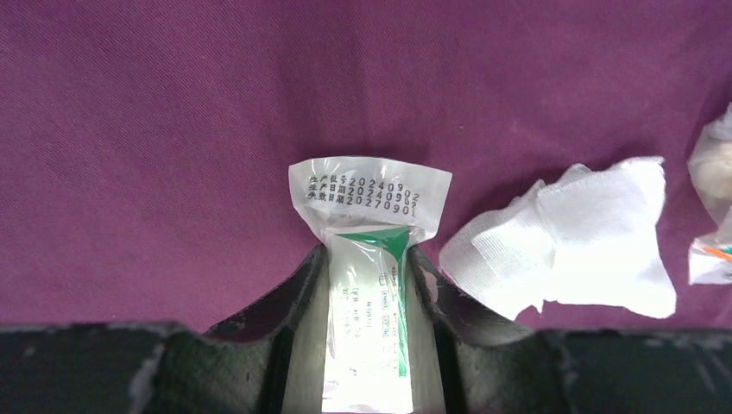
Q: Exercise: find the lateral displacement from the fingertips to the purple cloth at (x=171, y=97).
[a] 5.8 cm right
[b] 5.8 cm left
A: b
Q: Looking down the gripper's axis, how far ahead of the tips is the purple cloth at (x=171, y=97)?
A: 1.6 cm
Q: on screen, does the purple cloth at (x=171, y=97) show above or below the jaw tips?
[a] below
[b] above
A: b
